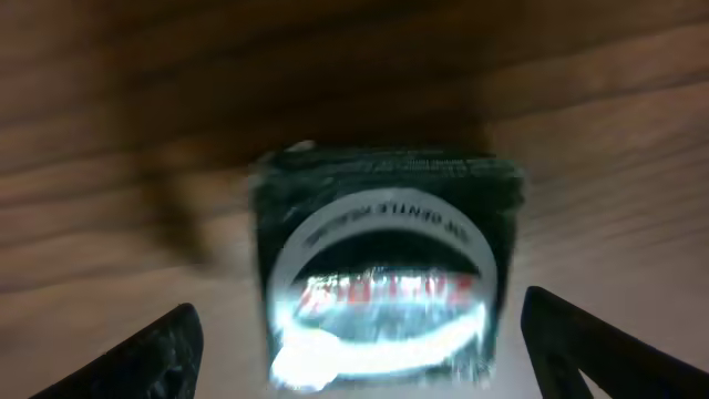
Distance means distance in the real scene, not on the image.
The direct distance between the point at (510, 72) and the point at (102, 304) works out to 14.6cm.
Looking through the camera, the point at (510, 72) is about 9.8cm away.
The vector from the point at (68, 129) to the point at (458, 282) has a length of 11.3cm.
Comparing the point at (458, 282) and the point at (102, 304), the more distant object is the point at (102, 304).
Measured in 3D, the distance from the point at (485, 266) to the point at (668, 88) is 7.4cm.
